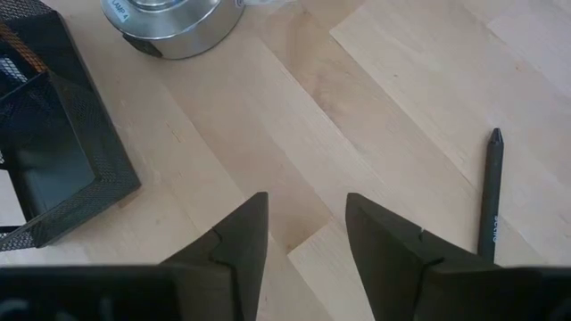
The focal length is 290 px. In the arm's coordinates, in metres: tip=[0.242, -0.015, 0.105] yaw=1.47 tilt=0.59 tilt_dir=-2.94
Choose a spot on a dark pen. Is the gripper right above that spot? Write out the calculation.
Dark pen: pixel (490, 193)
Spot straight below the gripper: (328, 214)
Offset right in the image ≈ 0.112 m
Offset up in the image ≈ 0.014 m
Image right, in the arm's axes = (cos(yaw), sin(yaw)) = (cos(1.47), sin(1.47)) = (0.101, 0.995)
Image up, in the arm's axes = (-sin(yaw), cos(yaw)) = (-0.995, 0.101)
Move = offset right · image right + offset up · image up = 0.112 · (0.101, 0.995) + 0.014 · (-0.995, 0.101) = (-0.003, 0.113) m
New position = tip + move = (0.242, -0.015) + (-0.003, 0.113) = (0.239, 0.098) m
Length of the move = √((-0.003)² + 0.113²) = 0.113 m
Lined up (within 0.02 m)? 0.113 ≥ 0.02, so no
